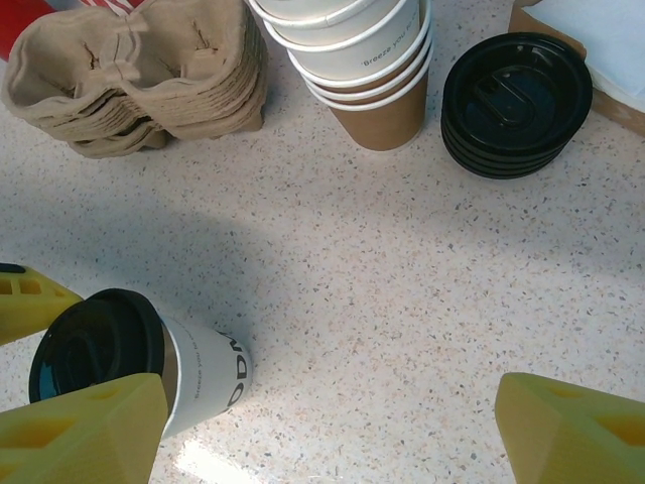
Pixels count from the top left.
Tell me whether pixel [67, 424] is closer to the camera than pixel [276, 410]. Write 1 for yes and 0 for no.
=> 1
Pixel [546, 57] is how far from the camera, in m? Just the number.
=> 0.257
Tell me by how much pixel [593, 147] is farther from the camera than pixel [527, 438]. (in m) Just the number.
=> 0.205
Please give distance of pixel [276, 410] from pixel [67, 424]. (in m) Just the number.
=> 0.256
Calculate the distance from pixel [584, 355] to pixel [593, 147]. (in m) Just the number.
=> 0.149
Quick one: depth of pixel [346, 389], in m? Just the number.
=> 0.294
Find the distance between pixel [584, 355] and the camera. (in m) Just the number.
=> 0.255
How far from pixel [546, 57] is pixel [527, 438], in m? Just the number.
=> 0.263
